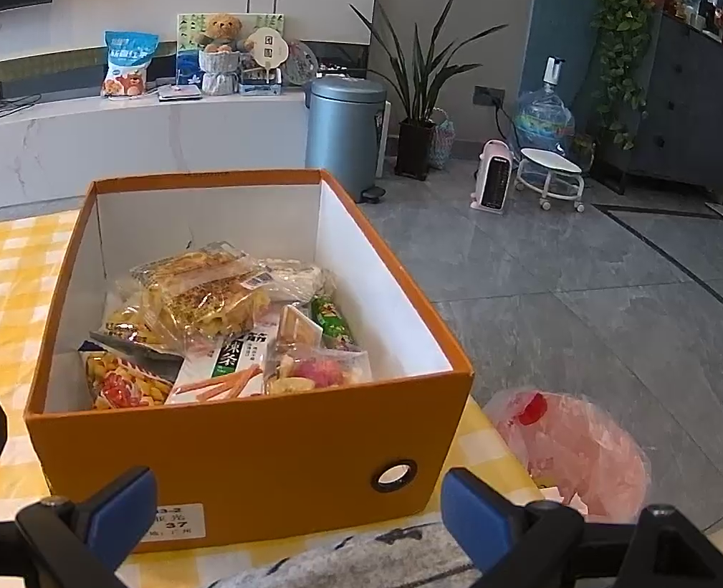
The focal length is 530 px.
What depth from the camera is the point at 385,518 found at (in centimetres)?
29.9

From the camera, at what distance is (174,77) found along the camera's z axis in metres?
1.788

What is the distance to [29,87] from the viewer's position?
5.207ft

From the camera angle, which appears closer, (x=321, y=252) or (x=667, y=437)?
(x=321, y=252)

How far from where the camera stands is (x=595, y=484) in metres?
0.616

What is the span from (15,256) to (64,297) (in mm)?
312

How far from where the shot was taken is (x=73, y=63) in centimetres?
161.7

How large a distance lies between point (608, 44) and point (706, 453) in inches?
80.35

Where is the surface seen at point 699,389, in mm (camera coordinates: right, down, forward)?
(881, 217, 1168)

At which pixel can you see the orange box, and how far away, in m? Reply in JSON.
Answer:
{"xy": [236, 458], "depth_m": 0.235}

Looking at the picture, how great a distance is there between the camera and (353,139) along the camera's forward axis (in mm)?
1686

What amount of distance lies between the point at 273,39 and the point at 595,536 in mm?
2003

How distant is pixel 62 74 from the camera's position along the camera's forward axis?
1.621 metres

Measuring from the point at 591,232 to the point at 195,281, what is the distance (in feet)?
6.158

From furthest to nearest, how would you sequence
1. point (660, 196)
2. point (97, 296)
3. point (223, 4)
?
point (660, 196)
point (223, 4)
point (97, 296)

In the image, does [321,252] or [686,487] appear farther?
[686,487]

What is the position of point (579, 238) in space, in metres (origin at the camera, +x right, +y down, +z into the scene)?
(0.797, -0.213, 1.842)

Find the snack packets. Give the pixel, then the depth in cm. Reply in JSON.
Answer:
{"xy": [223, 335], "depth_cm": 36.5}

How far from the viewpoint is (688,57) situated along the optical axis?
2.171 m
